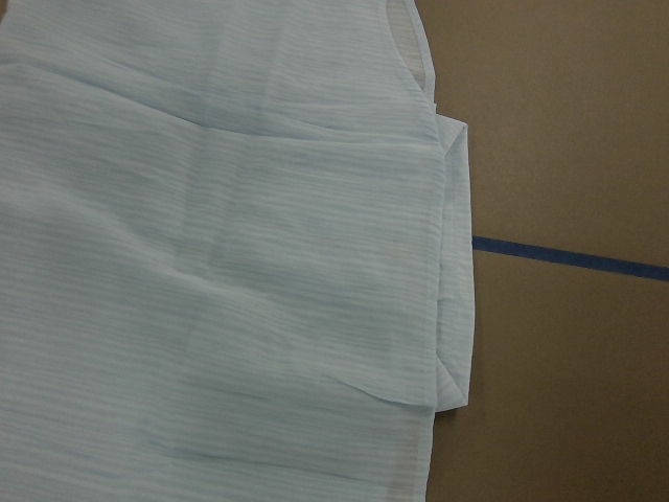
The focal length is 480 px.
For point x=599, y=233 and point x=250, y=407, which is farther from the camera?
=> point x=599, y=233
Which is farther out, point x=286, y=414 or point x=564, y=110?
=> point x=564, y=110
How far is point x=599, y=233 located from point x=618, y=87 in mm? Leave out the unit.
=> 126
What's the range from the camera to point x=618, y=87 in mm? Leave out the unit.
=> 375
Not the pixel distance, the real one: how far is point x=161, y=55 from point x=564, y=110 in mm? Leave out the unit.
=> 315
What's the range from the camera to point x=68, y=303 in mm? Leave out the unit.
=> 317
